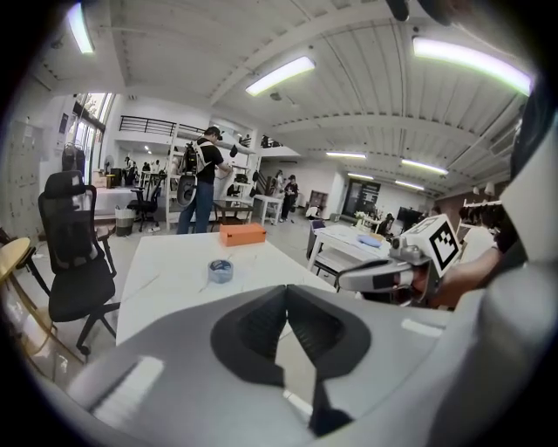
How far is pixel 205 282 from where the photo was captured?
1.291ft

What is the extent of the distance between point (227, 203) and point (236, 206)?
0.208m

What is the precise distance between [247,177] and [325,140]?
2696 millimetres

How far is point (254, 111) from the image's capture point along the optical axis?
2.717m

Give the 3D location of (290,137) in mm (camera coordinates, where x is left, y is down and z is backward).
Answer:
(-351, -2898, -3990)

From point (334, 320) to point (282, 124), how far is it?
4271 mm

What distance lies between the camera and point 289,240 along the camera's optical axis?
293.0cm

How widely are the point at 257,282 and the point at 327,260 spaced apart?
0.826m

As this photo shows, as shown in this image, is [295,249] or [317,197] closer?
[295,249]

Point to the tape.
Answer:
(220,270)

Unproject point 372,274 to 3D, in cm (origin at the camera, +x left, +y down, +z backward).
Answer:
(-12.6, 7.0, -15.1)

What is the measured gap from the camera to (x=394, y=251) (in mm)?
187

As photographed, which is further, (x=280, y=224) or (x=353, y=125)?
(x=280, y=224)

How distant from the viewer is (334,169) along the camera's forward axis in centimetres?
485.6

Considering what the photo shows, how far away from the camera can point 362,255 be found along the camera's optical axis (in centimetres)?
88.0

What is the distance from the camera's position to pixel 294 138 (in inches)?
157.71

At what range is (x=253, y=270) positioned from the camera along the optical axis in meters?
0.527

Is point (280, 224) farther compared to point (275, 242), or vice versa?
point (280, 224)

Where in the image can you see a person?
(206, 179)
